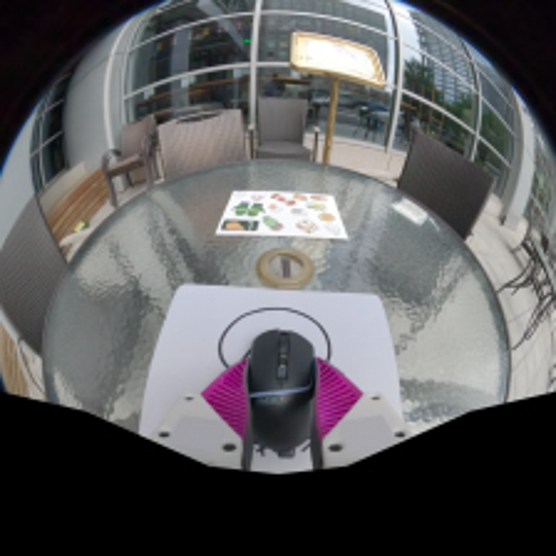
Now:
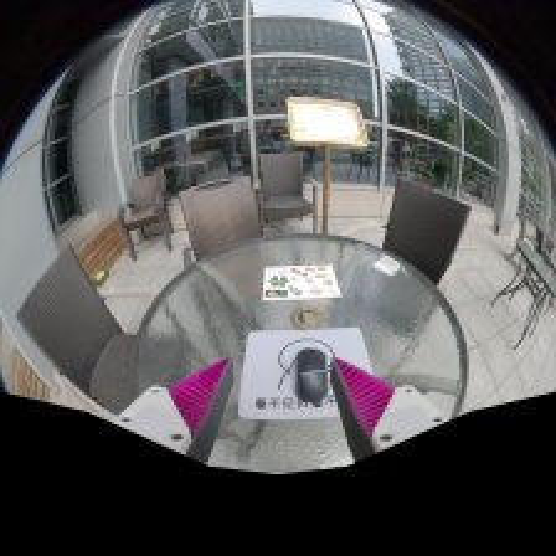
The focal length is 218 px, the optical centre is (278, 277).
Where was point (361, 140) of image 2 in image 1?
[376, 79]
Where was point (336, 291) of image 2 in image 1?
[339, 230]
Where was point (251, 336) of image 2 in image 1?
[180, 293]
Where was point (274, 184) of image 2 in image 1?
[271, 130]
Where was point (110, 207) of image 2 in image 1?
[96, 156]
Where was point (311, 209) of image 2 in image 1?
[311, 157]
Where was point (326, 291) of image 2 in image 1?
[323, 228]
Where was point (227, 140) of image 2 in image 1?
[225, 85]
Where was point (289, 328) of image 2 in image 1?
[250, 284]
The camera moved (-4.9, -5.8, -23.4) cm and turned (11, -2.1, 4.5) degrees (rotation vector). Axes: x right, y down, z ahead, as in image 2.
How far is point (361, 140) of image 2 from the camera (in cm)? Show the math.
In image 1: (376, 79)
Lens distortion: too large to triangulate
Estimated depth ≈ 92.2 cm
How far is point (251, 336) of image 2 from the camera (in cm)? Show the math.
In image 1: (180, 293)
Lens distortion: too large to triangulate
Estimated depth ≈ 49.1 cm
